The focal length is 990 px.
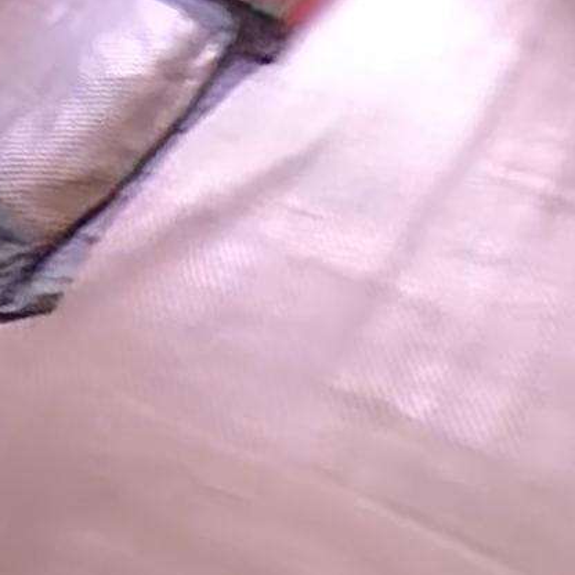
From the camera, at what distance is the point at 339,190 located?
1345 mm

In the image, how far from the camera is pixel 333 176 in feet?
4.470

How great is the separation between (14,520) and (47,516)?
3.3 cm

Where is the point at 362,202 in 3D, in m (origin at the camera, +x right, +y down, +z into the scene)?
(0.101, -0.115, 1.339)

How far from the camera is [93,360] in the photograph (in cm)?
111.9

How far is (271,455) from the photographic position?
1.038 metres

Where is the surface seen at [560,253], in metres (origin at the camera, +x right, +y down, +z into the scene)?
(0.343, -0.043, 1.268)

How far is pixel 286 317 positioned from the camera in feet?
3.879

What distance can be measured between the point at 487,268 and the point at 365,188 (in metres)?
0.200

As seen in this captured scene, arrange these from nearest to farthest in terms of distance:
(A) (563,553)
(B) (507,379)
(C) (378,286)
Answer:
(A) (563,553) < (B) (507,379) < (C) (378,286)

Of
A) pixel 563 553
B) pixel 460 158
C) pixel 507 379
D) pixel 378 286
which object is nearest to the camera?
pixel 563 553

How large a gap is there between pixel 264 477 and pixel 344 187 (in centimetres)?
47.8

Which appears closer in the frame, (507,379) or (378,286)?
(507,379)

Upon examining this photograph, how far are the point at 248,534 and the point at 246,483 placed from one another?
0.060m

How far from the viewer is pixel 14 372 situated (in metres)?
1.084

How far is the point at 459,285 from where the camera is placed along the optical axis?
1231 mm

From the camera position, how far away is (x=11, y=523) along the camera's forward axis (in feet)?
3.226

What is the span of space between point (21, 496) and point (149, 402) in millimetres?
167

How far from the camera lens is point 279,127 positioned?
5.089ft

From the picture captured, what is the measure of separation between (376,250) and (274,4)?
1.395 feet

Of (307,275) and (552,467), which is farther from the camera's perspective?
(307,275)

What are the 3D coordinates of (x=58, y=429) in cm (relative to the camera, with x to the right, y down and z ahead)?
(-24.1, 14.9, 104.0)
